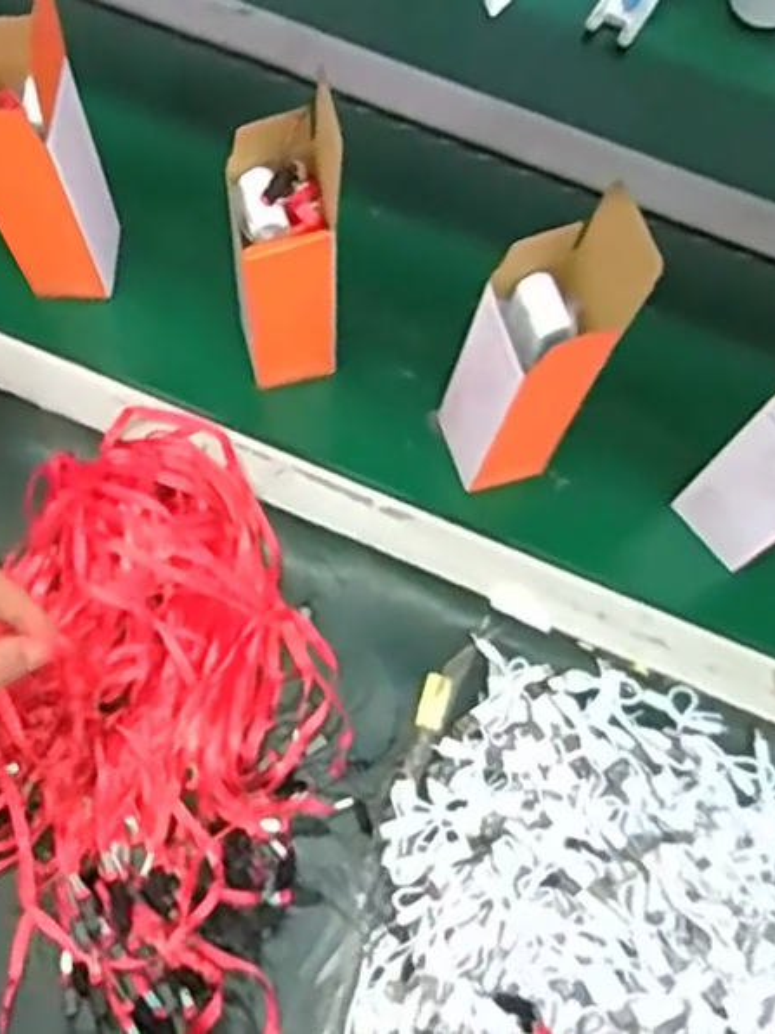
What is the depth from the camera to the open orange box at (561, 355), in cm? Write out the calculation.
Edges: (626, 189), (456, 472)
Actual span across the view ≈ 20.0 cm
Span in pixels = √((626 - 456)² + (472 - 189)²) = 330 px
Focal length ≈ 1070 px
Distance from the camera = focal length × actual span / span in pixels = 1070 × 20.0 / 330 = 64.8 cm
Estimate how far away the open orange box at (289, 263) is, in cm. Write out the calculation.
Edges: (321, 78), (319, 378)
Actual span across the view ≈ 19.2 cm
Span in pixels = √((321 - 319)² + (378 - 78)²) = 300 px
Distance from the camera = focal length × actual span / span in pixels = 1070 × 19.2 / 300 = 68.5 cm
